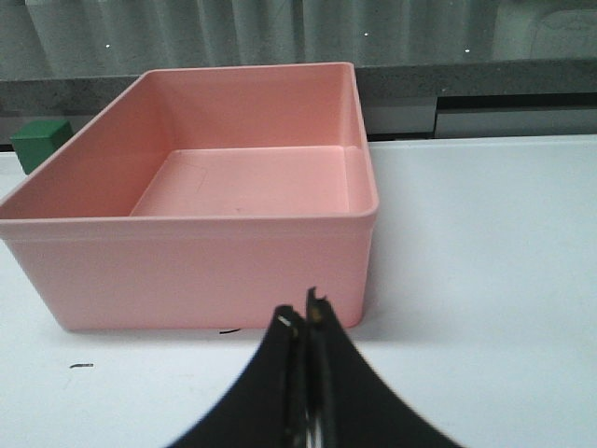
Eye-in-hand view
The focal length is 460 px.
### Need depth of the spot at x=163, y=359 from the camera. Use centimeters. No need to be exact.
31

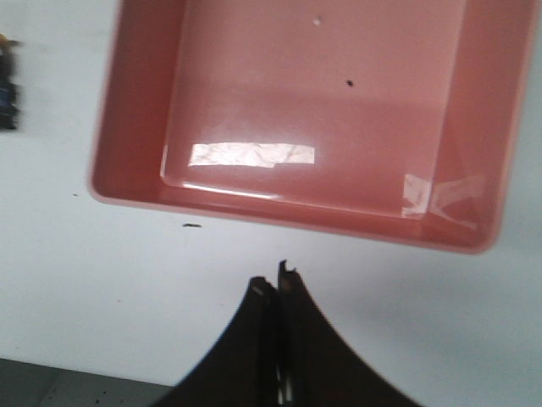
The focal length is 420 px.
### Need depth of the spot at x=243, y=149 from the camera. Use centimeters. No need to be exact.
34

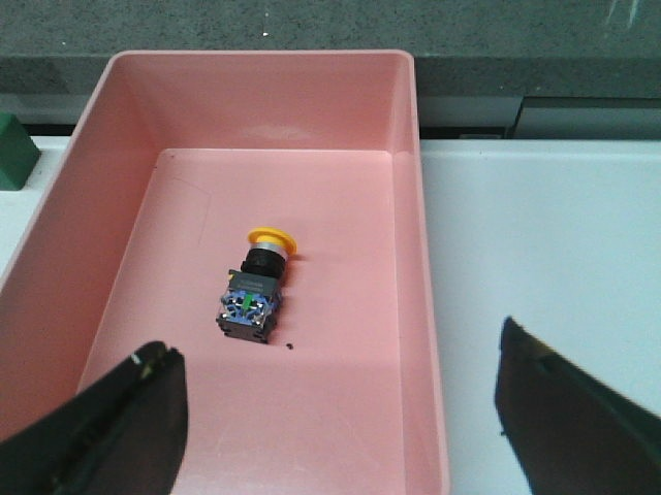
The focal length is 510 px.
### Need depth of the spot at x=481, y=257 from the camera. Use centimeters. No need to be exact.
40

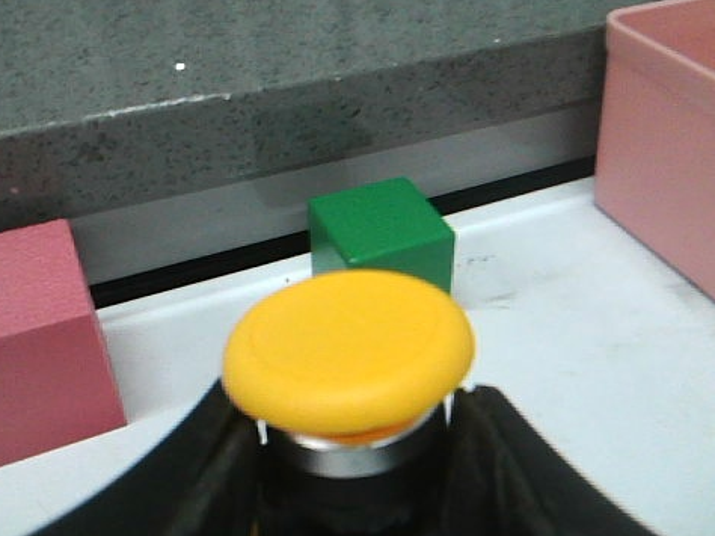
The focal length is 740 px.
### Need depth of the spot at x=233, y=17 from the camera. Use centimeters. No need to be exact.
37

